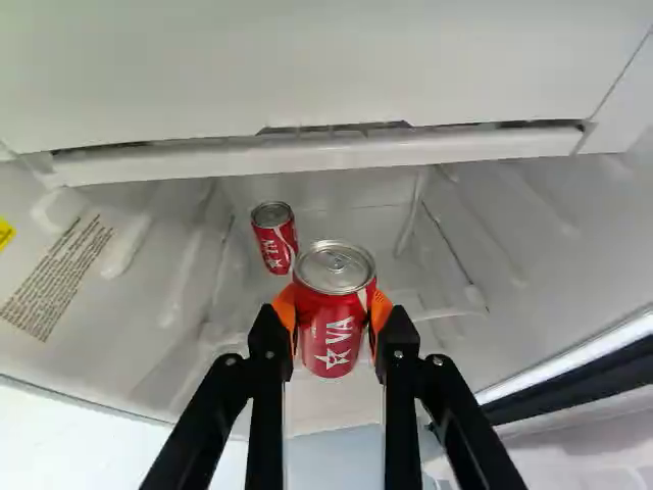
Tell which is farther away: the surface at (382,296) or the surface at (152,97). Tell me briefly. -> It's the surface at (382,296).
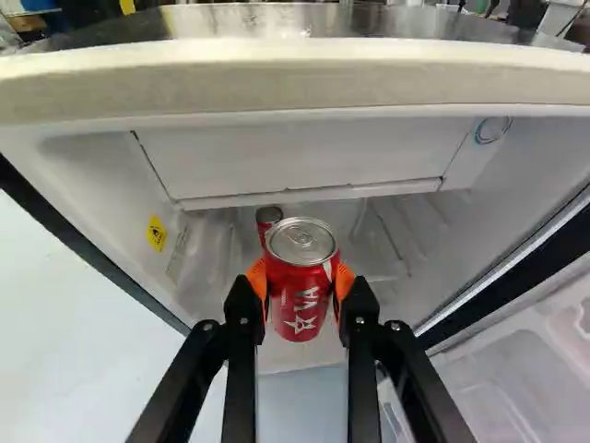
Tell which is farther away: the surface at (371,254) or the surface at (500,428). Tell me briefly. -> It's the surface at (371,254).
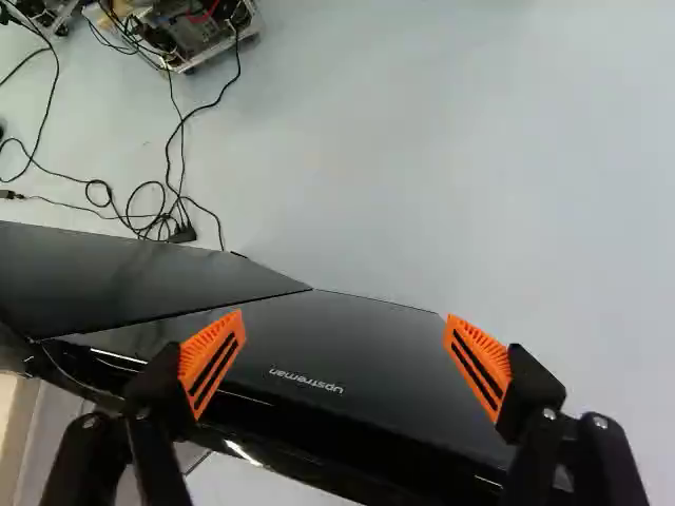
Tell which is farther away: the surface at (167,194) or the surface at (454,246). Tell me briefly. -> It's the surface at (167,194).
